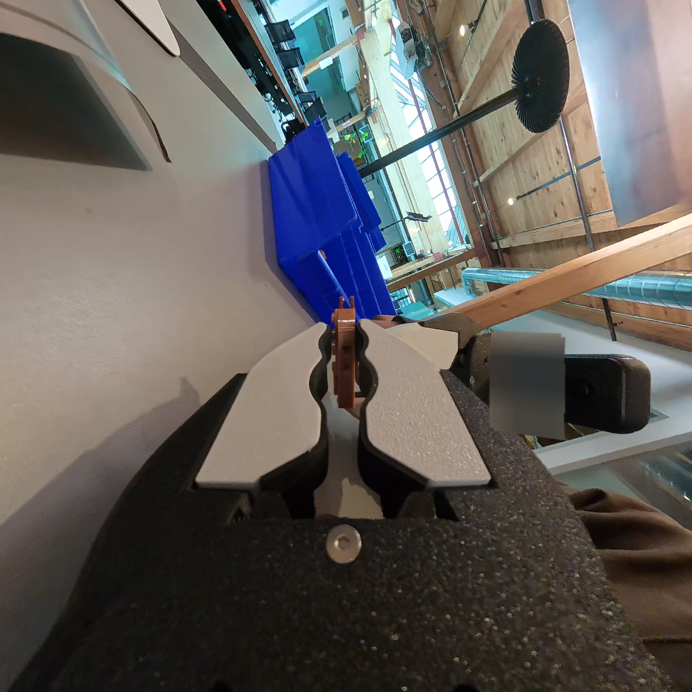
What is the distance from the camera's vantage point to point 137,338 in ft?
0.411

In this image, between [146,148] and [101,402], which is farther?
[146,148]

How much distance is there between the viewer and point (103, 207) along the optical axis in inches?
5.26

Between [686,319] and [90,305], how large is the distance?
430.4 cm

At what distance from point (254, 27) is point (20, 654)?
101.74 inches

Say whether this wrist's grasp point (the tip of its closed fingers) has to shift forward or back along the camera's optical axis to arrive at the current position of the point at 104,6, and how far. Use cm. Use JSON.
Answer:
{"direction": "forward", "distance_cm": 5.0}

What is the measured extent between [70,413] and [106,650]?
0.079 m

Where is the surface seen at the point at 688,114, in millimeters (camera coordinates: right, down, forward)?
(1924, -1299, 1629)

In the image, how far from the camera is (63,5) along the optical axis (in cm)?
7.8

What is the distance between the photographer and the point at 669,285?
192.8cm

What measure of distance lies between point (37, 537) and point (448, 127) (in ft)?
6.010

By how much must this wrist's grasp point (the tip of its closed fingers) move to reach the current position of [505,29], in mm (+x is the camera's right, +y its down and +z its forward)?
(1847, -3661, 3217)

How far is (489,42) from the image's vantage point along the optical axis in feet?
11.658

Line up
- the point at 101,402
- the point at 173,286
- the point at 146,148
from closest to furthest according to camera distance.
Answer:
the point at 101,402 < the point at 173,286 < the point at 146,148

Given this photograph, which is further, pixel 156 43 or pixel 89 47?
pixel 156 43

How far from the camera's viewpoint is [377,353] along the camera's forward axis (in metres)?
0.104

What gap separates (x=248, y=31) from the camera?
1809 mm

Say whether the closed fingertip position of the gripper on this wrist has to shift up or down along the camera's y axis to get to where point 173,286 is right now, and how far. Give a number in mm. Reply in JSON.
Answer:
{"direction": "up", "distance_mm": 23}

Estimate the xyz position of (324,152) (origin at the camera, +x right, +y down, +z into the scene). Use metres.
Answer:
(-0.029, -0.261, 0.392)

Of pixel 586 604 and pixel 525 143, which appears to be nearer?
pixel 586 604

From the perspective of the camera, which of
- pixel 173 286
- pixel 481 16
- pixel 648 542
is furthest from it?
pixel 481 16

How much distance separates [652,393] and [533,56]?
2.522 metres

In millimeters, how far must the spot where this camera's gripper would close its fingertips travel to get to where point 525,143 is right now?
4956

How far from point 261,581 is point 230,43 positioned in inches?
110.33

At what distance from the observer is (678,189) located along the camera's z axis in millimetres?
1717

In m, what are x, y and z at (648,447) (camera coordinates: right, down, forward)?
(2.031, 0.678, 1.947)

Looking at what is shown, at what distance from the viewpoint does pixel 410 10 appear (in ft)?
15.562
